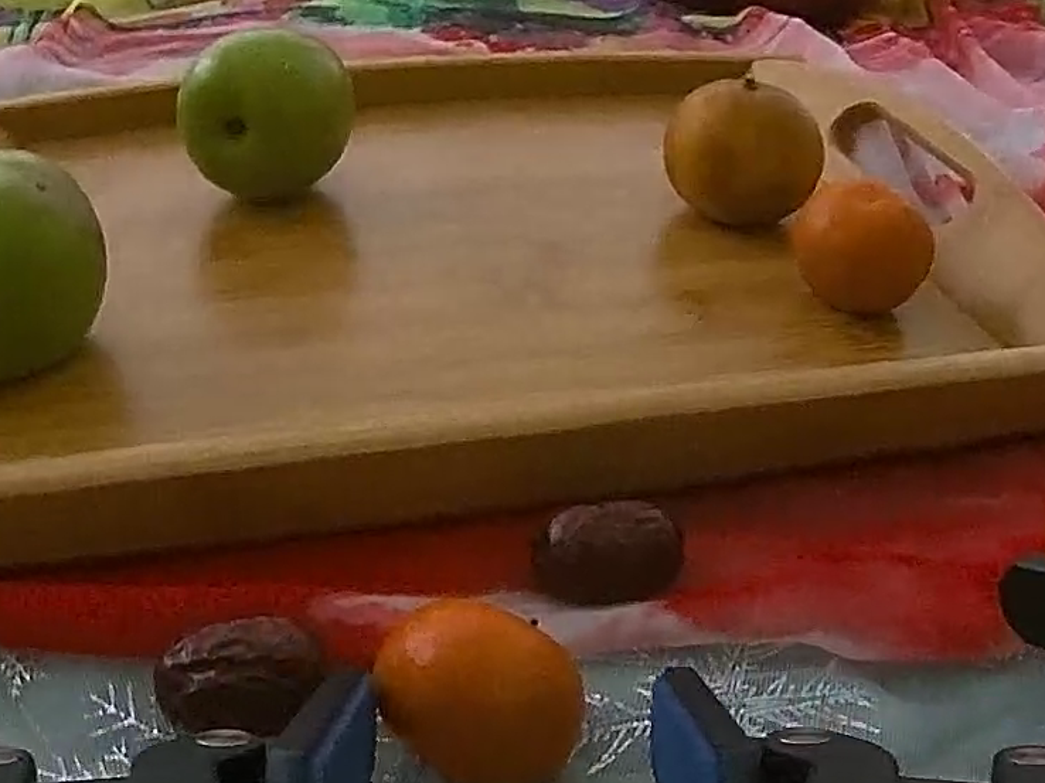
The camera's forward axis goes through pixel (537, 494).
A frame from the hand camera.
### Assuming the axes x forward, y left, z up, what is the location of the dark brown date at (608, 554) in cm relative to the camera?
(20.5, -1.7, -2.3)

